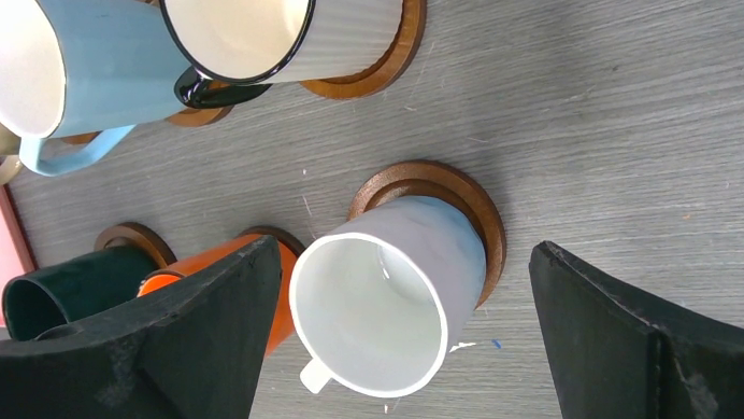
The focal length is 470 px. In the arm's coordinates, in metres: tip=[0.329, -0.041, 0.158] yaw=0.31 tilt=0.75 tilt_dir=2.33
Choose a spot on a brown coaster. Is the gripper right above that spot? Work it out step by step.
Brown coaster: pixel (414, 177)
Where the gripper would land: (498, 175)
Error right in the picture: about -0.052 m
Error up in the picture: about -0.002 m
Picture right, in the arm's axes = (cos(yaw), sin(yaw)) = (cos(0.31), sin(0.31)) = (0.952, 0.305)
Picture up, in the arm's axes = (-sin(yaw), cos(yaw)) = (-0.305, 0.952)
Move = error right * picture right + error up * picture up = -0.052 * (0.952, 0.305) + (-0.002) * (-0.305, 0.952) = (-0.049, -0.018) m
Target = tip + move = (0.329, -0.041) + (-0.049, -0.018) = (0.280, -0.059) m
Distance to move = sqrt((-0.049)^2 + (-0.018)^2) = 0.052 m
Lined up (within 0.02 m)? 0.052 >= 0.02, so no
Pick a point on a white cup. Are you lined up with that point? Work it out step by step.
White cup: pixel (389, 276)
Where the gripper would land: (498, 175)
Error right in the picture: about -0.070 m
Error up in the picture: about -0.070 m
Picture right, in the arm's axes = (cos(yaw), sin(yaw)) = (cos(0.31), sin(0.31)) = (0.952, 0.305)
Picture up, in the arm's axes = (-sin(yaw), cos(yaw)) = (-0.305, 0.952)
Move = error right * picture right + error up * picture up = -0.070 * (0.952, 0.305) + (-0.070) * (-0.305, 0.952) = (-0.045, -0.088) m
Target = tip + move = (0.329, -0.041) + (-0.045, -0.088) = (0.284, -0.129) m
Distance to move = sqrt((-0.045)^2 + (-0.088)^2) = 0.099 m
Lined up (within 0.02 m)? 0.099 >= 0.02, so no
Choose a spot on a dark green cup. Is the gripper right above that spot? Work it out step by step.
Dark green cup: pixel (82, 287)
Where the gripper would land: (498, 175)
Error right in the picture: about -0.310 m
Error up in the picture: about -0.096 m
Picture right, in the arm's axes = (cos(yaw), sin(yaw)) = (cos(0.31), sin(0.31)) = (0.952, 0.305)
Picture up, in the arm's axes = (-sin(yaw), cos(yaw)) = (-0.305, 0.952)
Move = error right * picture right + error up * picture up = -0.310 * (0.952, 0.305) + (-0.096) * (-0.305, 0.952) = (-0.266, -0.186) m
Target = tip + move = (0.329, -0.041) + (-0.266, -0.186) = (0.063, -0.227) m
Distance to move = sqrt((-0.266)^2 + (-0.186)^2) = 0.325 m
Lined up (within 0.02 m)? 0.325 >= 0.02, so no
